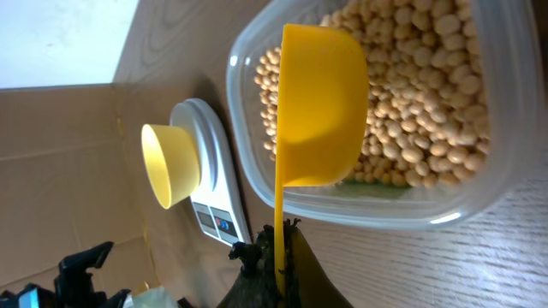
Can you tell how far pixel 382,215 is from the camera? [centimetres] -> 11.8 centimetres.
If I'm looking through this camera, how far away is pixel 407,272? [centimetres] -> 19.7 centimetres.
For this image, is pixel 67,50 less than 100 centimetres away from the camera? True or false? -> True.
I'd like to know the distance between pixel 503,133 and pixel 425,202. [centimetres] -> 3.8 centimetres.
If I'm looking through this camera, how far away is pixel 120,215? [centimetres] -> 103.3 centimetres.
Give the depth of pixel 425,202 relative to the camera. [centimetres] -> 11.0 centimetres.
